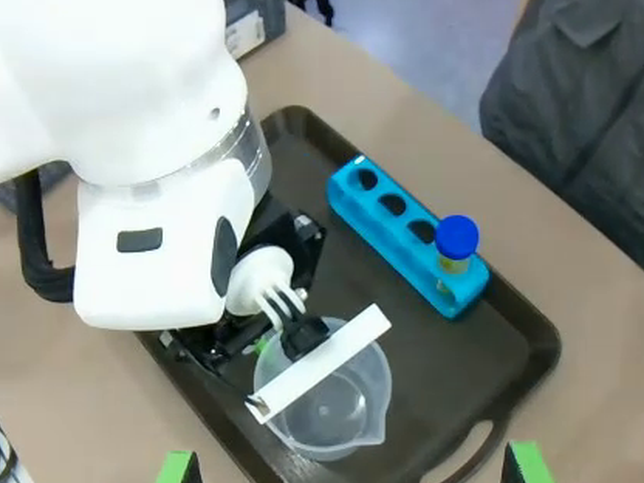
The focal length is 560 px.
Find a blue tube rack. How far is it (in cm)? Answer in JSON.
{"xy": [393, 223], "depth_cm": 49.0}
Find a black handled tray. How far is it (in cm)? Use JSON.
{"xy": [462, 373], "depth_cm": 49.6}
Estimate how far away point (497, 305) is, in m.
0.511
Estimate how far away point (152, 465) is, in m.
0.485
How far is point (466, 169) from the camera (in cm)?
58.3
